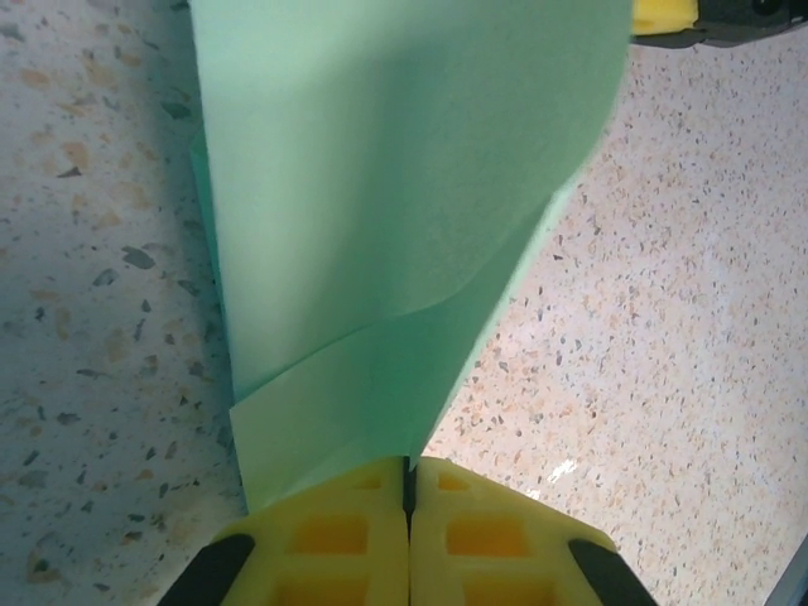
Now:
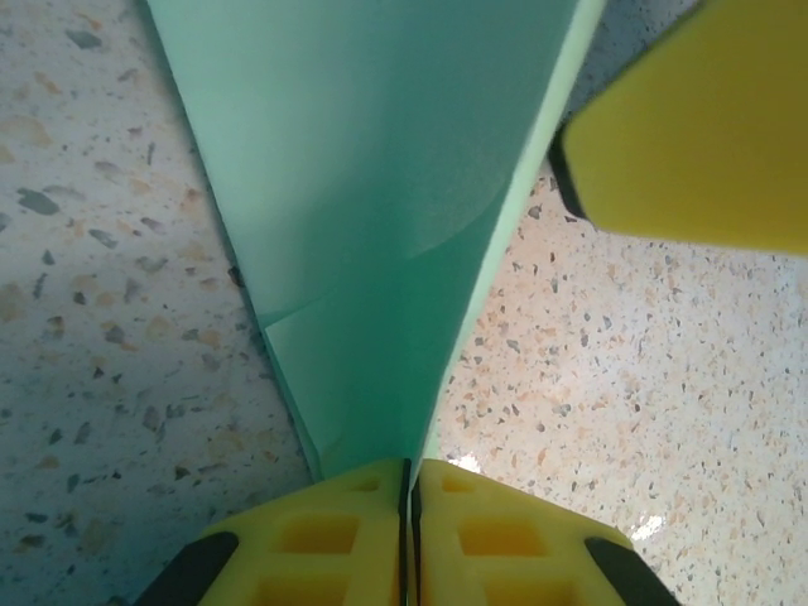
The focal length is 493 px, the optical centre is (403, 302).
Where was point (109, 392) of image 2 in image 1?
[191, 416]
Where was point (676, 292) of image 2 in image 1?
[634, 316]
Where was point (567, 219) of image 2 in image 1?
[555, 257]
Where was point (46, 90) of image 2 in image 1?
[145, 158]
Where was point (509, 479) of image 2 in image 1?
[491, 475]
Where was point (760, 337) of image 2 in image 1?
[696, 352]
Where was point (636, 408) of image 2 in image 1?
[593, 415]
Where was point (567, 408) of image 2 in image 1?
[540, 416]
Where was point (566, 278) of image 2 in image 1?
[549, 308]
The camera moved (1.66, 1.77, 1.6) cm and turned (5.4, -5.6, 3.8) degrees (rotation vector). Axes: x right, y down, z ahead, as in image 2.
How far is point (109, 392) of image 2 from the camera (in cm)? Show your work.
In image 1: (191, 416)
Lens distortion: small
Without the rotation = (191, 416) rotated by (-5.4, 5.6, -3.8) degrees = (250, 473)
Disparity in x = 250 − 109 = 141 px
Pixels from centre = 250 − 403 = -153 px
Depth = (focal length × move right − pixels from centre × move ahead) / disparity = (493 × 1.66 − (-153) × 1.6) / 141 = (818.38 − (-244.8)) / 141 = 1063.18 / 141 = 7.5 cm
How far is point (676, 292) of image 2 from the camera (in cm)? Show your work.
In image 1: (634, 316)
Lens distortion: small
Without the rotation = (634, 316) rotated by (-5.4, 5.6, -3.8) degrees = (699, 347)
Disparity in y = 347 − 292 = 55 px
Pixels from centre = 347 − 302 = 45 px
Depth = (focal length × move down − pixels from centre × move ahead) / disparity = (493 × 1.77 − 45 × 1.6) / 55 = (872.61 − 72) / 55 = 800.61 / 55 = 14.6 cm
